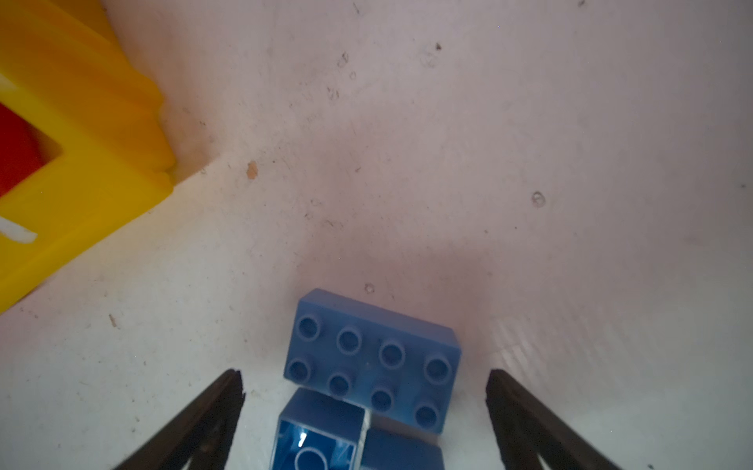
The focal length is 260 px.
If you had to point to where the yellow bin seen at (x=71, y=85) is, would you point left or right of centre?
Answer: left
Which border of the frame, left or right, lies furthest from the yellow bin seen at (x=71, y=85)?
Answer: right
